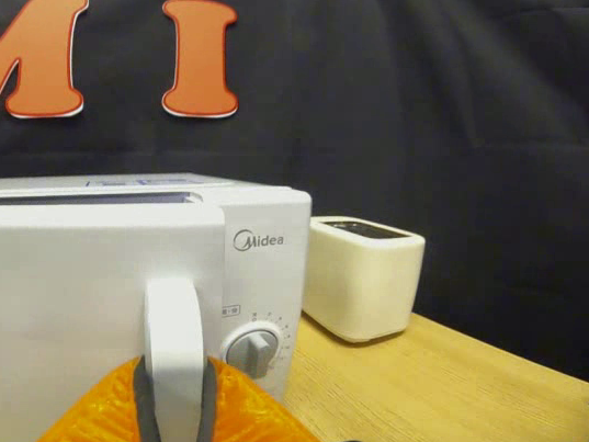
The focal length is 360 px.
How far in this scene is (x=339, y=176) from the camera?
31.97 inches

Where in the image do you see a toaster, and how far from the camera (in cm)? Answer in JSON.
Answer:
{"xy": [362, 278], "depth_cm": 43.1}

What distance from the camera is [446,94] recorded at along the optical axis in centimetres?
83.8

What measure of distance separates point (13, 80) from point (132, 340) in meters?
0.63

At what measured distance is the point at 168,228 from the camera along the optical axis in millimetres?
137

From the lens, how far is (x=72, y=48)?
1.578 ft

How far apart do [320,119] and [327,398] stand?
2.122ft

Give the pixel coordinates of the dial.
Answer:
(252, 347)

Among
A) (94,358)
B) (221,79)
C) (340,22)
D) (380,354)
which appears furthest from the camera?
(340,22)

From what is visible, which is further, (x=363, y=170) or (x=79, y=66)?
(x=363, y=170)

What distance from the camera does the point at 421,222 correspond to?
36.63 inches

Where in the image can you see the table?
(454, 408)

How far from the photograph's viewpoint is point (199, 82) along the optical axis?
61.4 centimetres

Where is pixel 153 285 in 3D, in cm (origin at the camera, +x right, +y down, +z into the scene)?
(-5.7, 3.1, 13.5)

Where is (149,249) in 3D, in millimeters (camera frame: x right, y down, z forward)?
(-59, 14, 134)

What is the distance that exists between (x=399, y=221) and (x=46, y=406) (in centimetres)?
89.8

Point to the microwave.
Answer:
(252, 245)

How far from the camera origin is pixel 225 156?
663 millimetres

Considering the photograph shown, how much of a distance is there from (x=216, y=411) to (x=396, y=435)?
255 mm

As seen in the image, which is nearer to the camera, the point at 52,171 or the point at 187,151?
the point at 52,171

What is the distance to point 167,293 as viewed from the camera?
5.25 inches
